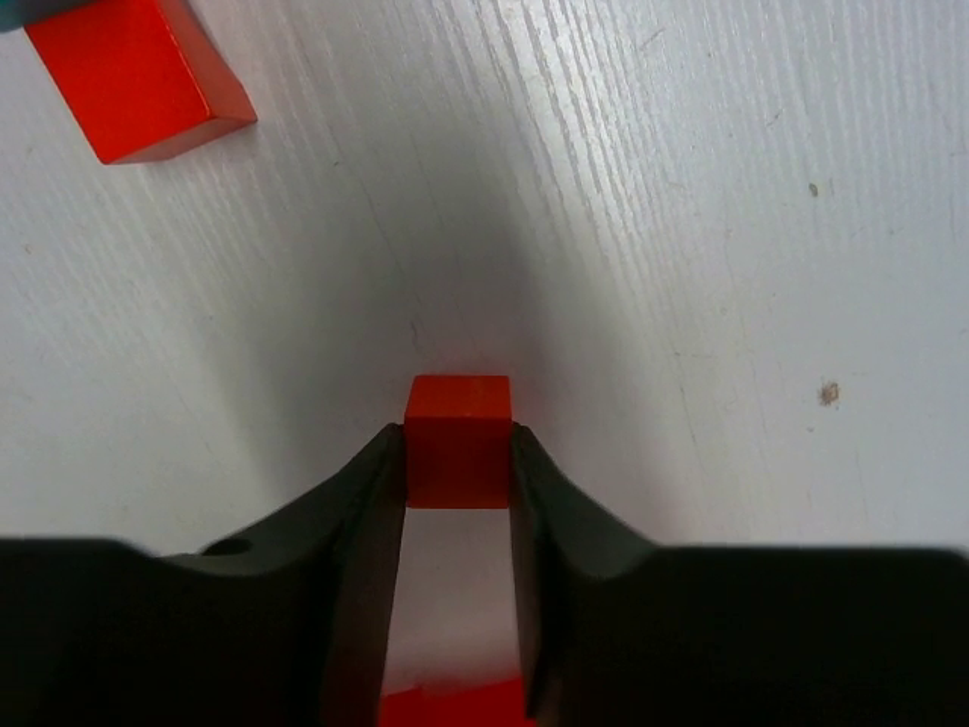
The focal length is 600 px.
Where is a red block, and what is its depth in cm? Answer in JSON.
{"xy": [459, 415], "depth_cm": 13.4}
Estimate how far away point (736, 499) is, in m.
0.173
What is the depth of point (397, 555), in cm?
12.4
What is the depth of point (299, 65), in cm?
13.0
